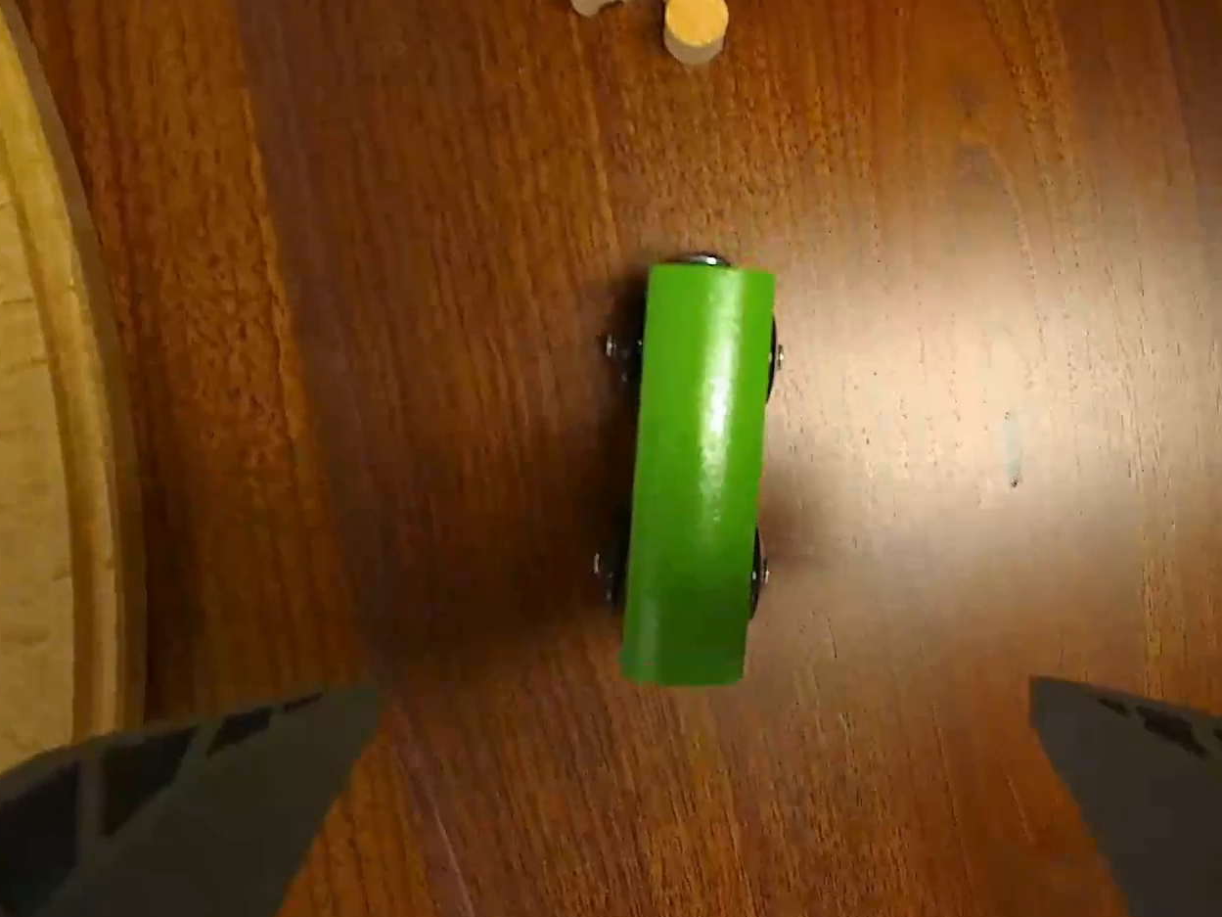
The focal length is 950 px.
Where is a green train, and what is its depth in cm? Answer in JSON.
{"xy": [696, 472], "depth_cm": 16.3}
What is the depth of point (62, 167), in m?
0.172
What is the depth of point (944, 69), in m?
0.192
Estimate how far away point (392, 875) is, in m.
0.198
